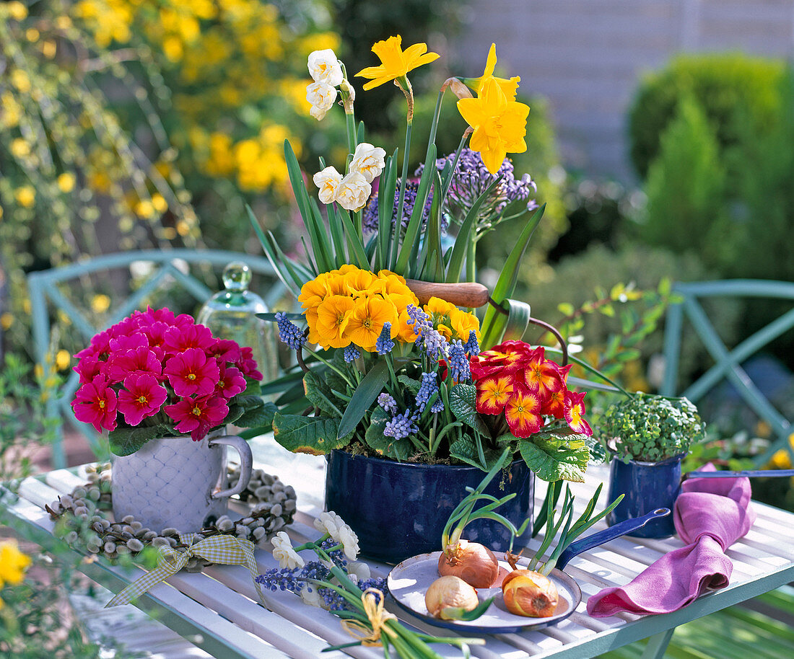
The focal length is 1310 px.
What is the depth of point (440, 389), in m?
1.24
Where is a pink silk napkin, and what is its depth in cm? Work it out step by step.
Position in the image: (689, 563)
Edges: (603, 617), (748, 479)
Apparent size = √((748 - 603)² + (617 - 479)²) = 200 px
True size ≈ 19.2 cm
Depth = focal length × true size / apparent size = 1310 × 19.2 / 200 = 125.8 cm
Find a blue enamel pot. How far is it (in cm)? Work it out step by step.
Position in the image: (418, 502)
Edges: (325, 498), (530, 509)
Apparent size = √((530 - 325)² + (509 - 498)²) = 205 px
True size ≈ 19.8 cm
Depth = focal length × true size / apparent size = 1310 × 19.8 / 205 = 126.5 cm
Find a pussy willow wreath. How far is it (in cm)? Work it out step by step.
Position in the image: (143, 540)
Edges: (57, 525), (293, 509)
Apparent size = √((293 - 57)² + (525 - 509)²) = 237 px
True size ≈ 23.5 cm
Depth = focal length × true size / apparent size = 1310 × 23.5 / 237 = 129.9 cm
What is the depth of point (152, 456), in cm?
128.3
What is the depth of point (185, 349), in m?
1.29
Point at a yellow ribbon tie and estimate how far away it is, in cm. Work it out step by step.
Position in the image: (200, 550)
Edges: (105, 606), (252, 546)
Apparent size = √((252 - 105)² + (606 - 546)²) = 159 px
True size ≈ 15.2 cm
Depth = focal length × true size / apparent size = 1310 × 15.2 / 159 = 125.2 cm
